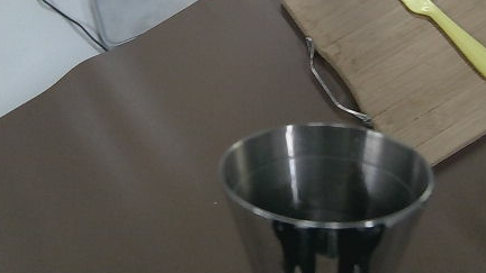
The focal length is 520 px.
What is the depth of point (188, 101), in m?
0.55
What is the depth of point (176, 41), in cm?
58.1
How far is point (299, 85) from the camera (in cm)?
54.0
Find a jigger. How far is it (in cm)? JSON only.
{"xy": [327, 199], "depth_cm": 19.2}
